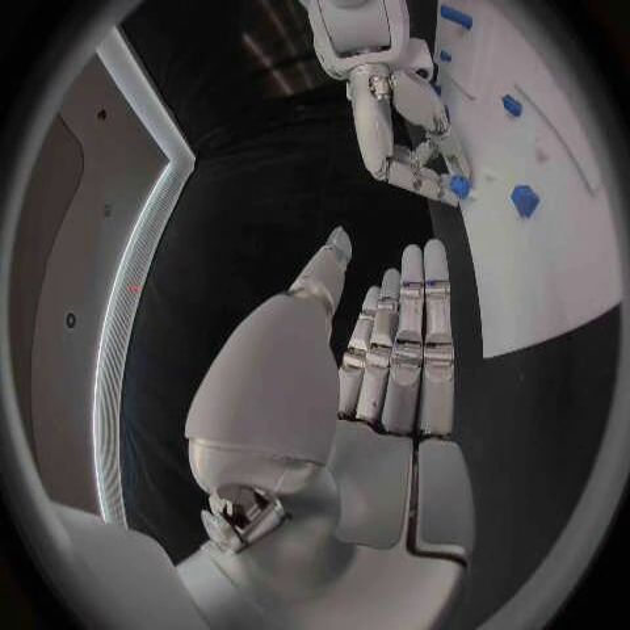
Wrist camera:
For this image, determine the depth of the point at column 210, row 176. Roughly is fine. About 1.16 meters.
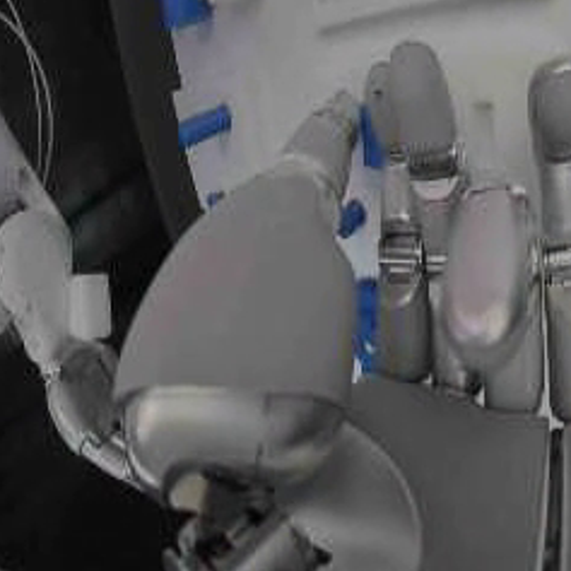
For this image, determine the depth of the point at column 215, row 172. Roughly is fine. About 0.28 meters.
